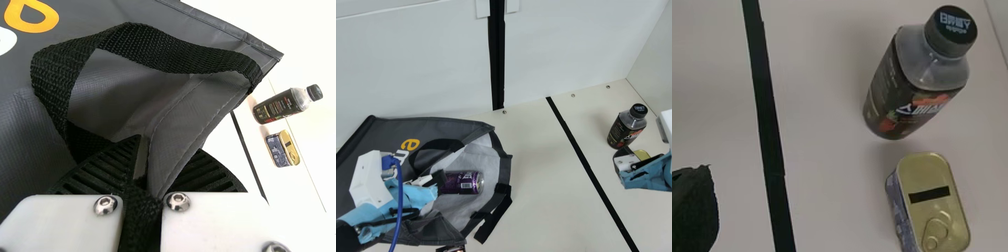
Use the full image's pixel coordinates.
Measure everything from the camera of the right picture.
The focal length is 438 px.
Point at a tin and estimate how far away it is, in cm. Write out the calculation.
Location: (927, 206)
Edges: (893, 216), (958, 196)
Size in the image = √((958 − 893)² + (216 − 196)²) = 68 px
True size ≈ 6.5 cm
Distance = focal length × true size ÷ size in the image = 438 × 6.5 ÷ 68 = 41.9 cm
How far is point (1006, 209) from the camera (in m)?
0.49
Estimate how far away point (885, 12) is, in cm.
54.0
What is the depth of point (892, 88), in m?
0.39
